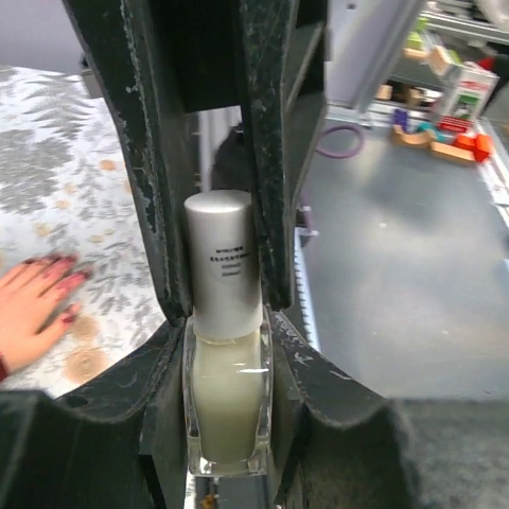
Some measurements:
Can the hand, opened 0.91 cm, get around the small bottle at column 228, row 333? No.
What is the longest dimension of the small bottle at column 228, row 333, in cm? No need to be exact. 7 cm.
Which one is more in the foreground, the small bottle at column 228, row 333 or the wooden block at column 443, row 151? The small bottle.
